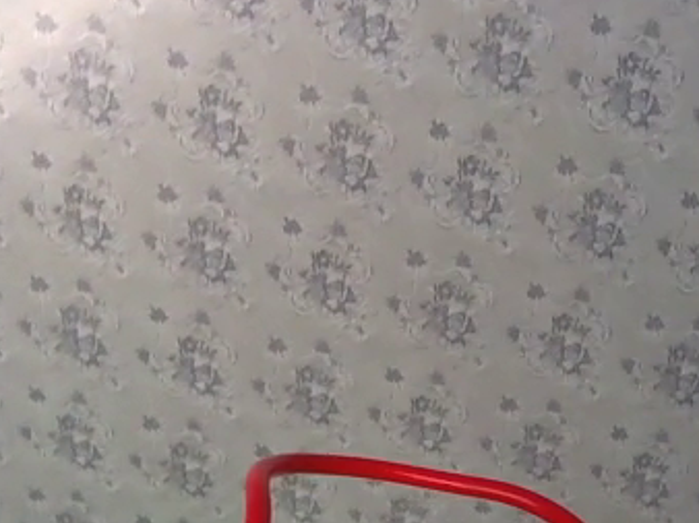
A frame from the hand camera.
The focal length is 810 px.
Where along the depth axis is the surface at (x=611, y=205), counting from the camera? 21.6 in.
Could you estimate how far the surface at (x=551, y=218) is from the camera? 21.7 in.
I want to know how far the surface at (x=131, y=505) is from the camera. 24.1 in.
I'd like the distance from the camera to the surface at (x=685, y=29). 20.5 in.
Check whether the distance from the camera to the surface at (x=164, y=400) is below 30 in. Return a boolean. True
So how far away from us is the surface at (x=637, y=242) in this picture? 21.8 in.
